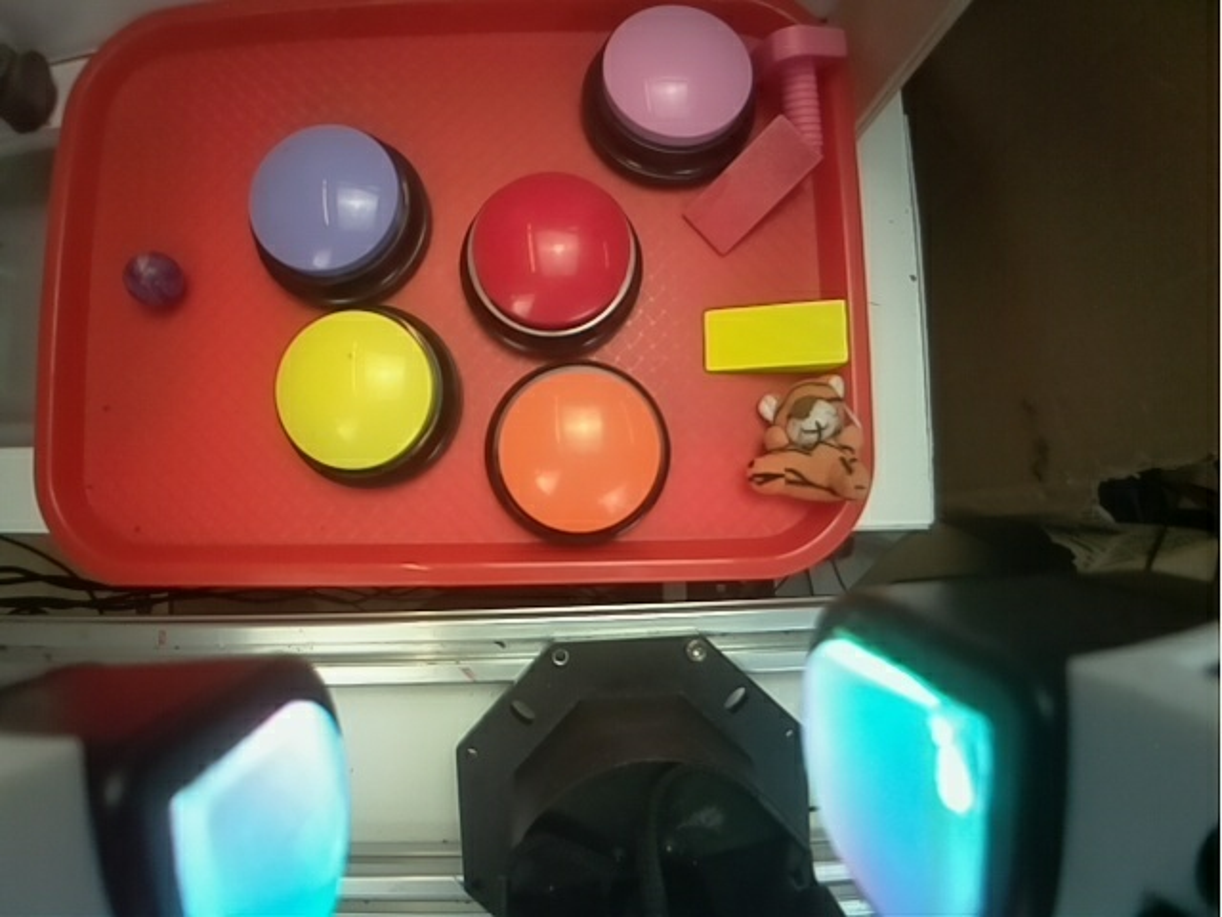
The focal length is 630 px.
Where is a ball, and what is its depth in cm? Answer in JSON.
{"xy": [157, 279], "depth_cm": 28.7}
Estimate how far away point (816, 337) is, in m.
0.30
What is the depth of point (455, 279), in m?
0.31
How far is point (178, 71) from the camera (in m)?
0.31
